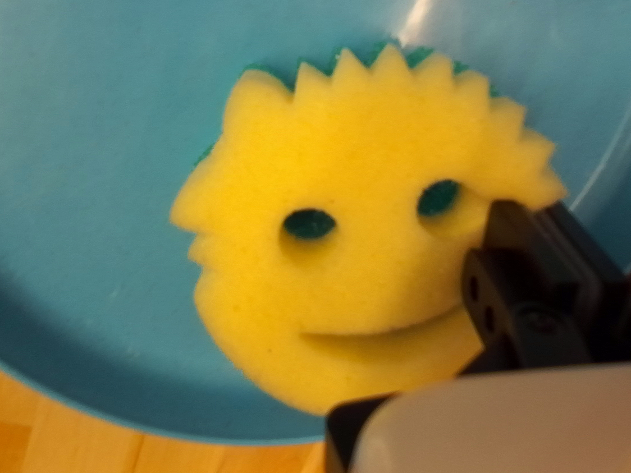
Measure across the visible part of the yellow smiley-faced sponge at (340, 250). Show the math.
Physical span ≈ 9.8 cm
Endpoints: (265, 391), (444, 56)
Apparent span = √((444 - 265)² + (391 - 56)²) = 380 px
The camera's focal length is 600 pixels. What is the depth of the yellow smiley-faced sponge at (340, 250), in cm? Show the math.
Depth = focal length × physical span / apparent span = 600 × 9.8 / 380 = 15.5 cm
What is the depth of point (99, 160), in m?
0.17
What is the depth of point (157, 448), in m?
0.23
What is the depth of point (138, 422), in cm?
19.0
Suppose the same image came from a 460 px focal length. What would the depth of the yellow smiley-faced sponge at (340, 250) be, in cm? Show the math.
Depth = focal length × physical span / apparent span = 460 × 9.8 / 380 = 11.9 cm
